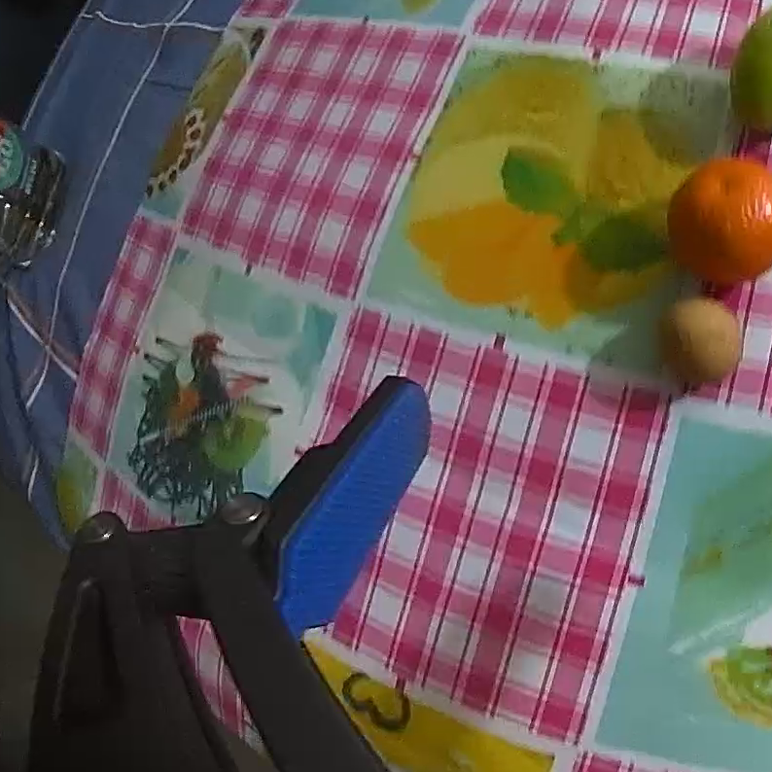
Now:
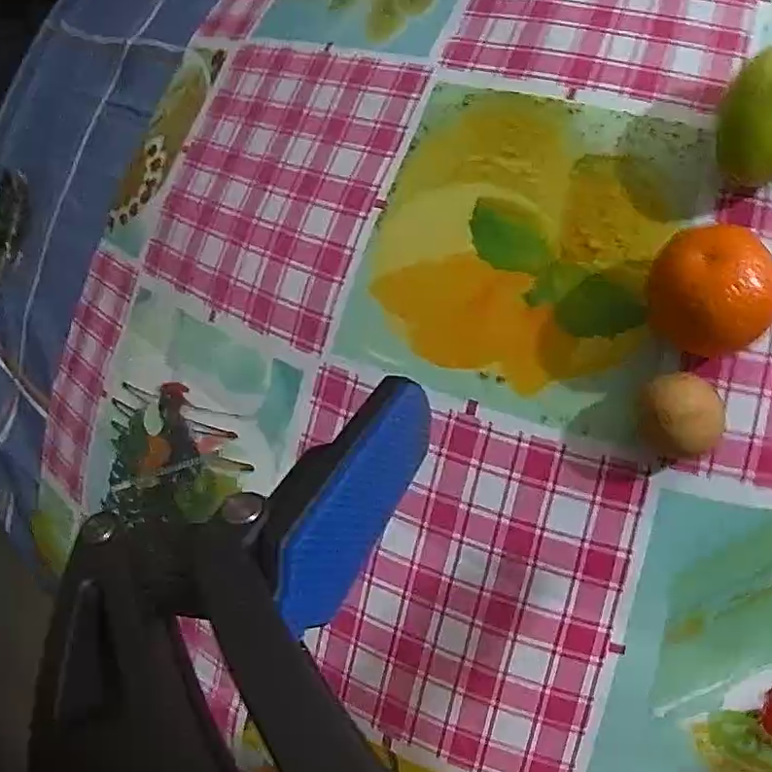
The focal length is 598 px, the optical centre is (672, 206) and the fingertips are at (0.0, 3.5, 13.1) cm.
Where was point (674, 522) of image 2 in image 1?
[693, 450]
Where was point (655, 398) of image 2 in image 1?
[676, 320]
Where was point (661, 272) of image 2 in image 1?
[681, 203]
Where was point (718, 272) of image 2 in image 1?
[734, 199]
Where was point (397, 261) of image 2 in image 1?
[430, 208]
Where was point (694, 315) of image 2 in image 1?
[712, 240]
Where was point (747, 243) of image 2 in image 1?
[761, 176]
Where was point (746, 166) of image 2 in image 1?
[759, 110]
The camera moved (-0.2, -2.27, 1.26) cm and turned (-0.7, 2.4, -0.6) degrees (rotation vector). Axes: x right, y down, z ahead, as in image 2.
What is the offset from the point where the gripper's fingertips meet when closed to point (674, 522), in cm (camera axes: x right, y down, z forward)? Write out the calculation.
Same point in image 1: (693, 450)
Lens distortion: too large to triangulate
Depth by eye: about 16.6 cm
Right of the camera: about 0.1 cm
Down from the camera: about 9.8 cm
Offset = (right, down, depth) - fingertips = (0.1, 9.8, 16.6) - (0.0, 3.5, 13.1) = (0.1, 6.3, 3.5) cm
If I closed now, would that point be between the fingertips? no
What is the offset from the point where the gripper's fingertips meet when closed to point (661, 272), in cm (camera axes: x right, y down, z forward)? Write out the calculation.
Same point in image 1: (681, 203)
Lens distortion: small
Without the rotation = (681, 203) rotated by (0.7, -2.4, 0.6) degrees = (656, 196)
Shift in y = 196 - 272 = -76 px
Pixels from centre = 196 - 206 = -10 px
Depth = (focal length * move down - pixels from centre * move ahead) / shift = (598 * (-2.27) - (-10) * 1.26) / (-76) = (-1357.46 - (-12.6)) / (-76) = -1344.86 / (-76) = 17.7 cm
Right of the camera = (x - centre x) * depth / focal length = (661 - 672) * 17.7 / 598 = -0.3 cm
Down from the camera = (y - centre y) * depth / focal length = (272 - 206) * 17.7 / 598 = 2.0 cm
Offset = (right, down, depth) - fingertips = (-0.3, 2.0, 17.7) - (0.0, 3.5, 13.1) = (-0.3, -1.5, 4.6) cm
If I closed now, would that point be between the fingertips? no
